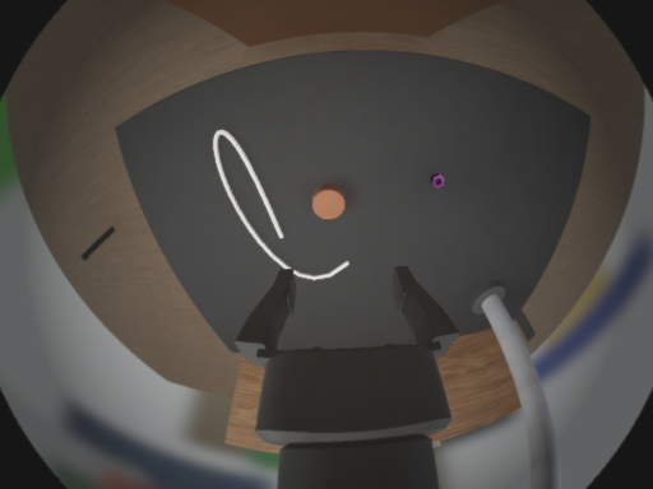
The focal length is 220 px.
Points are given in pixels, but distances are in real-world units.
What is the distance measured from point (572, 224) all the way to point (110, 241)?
448.5 cm

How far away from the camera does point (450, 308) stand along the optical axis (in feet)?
1.37

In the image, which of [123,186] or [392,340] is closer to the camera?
[392,340]

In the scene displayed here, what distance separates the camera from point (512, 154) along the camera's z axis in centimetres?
22.6

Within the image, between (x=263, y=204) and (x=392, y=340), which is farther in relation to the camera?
(x=392, y=340)

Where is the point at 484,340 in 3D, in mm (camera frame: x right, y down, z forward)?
(513, 314, 547)

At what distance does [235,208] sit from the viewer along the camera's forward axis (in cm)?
28.0

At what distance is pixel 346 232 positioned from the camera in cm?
30.8

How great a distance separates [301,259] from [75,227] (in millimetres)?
2819

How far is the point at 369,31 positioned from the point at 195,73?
2.895 ft

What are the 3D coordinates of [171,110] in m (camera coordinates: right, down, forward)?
(-0.200, -0.174, 0.200)

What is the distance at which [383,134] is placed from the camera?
0.23 meters

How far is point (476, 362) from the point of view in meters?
0.50

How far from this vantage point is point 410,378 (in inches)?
2.89

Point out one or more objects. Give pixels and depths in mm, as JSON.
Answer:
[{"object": "nut", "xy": [440, 180], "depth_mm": 255}, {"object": "cylinder", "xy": [328, 201], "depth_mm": 256}]

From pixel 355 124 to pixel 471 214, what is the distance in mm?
218

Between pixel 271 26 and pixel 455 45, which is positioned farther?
pixel 455 45

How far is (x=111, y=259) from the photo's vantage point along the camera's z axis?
4.899ft
